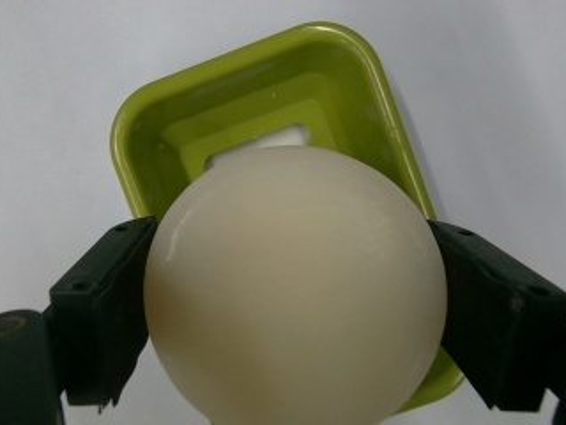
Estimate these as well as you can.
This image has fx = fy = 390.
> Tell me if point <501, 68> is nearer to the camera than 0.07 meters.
no
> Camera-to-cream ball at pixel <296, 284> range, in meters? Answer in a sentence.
From the lens, the cream ball at pixel <296, 284> is about 0.076 meters away.
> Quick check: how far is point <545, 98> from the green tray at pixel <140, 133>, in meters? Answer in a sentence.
The segment joining point <545, 98> and the green tray at pixel <140, 133> has a length of 0.159 meters.
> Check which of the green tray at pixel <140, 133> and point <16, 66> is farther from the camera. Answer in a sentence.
In terms of distance to the camera, between the green tray at pixel <140, 133> and point <16, 66> the larger belongs to point <16, 66>.
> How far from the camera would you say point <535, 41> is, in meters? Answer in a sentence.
From the viewpoint of this photo, point <535, 41> is 0.162 meters away.
